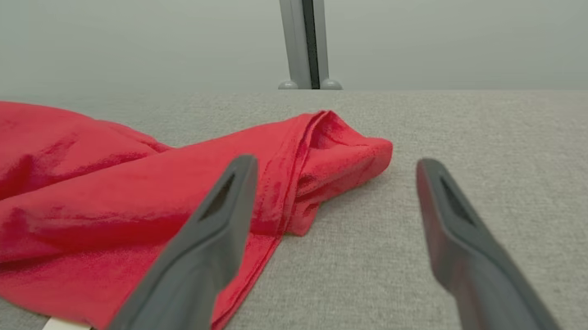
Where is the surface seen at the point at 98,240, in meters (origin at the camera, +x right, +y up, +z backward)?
(-0.104, -0.040, -0.230)

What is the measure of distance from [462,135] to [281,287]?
187 mm

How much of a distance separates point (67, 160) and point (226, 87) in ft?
1.691

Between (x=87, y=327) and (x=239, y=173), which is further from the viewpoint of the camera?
(x=87, y=327)

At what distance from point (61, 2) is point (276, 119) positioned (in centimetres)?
58.4

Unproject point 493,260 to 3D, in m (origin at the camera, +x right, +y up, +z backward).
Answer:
(0.037, -0.018, -0.072)

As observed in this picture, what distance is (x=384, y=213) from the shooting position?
0.237 m

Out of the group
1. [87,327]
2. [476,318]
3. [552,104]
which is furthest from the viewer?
[552,104]

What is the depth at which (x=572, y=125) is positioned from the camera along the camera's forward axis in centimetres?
29.8

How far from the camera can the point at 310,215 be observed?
23.1 cm

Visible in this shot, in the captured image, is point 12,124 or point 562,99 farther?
point 562,99

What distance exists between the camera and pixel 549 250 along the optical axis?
0.656ft

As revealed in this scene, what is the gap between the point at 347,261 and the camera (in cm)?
21.1

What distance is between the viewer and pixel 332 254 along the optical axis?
0.712 feet

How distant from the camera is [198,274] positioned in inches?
2.97

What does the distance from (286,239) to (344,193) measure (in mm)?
50

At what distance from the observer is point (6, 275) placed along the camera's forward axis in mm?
231

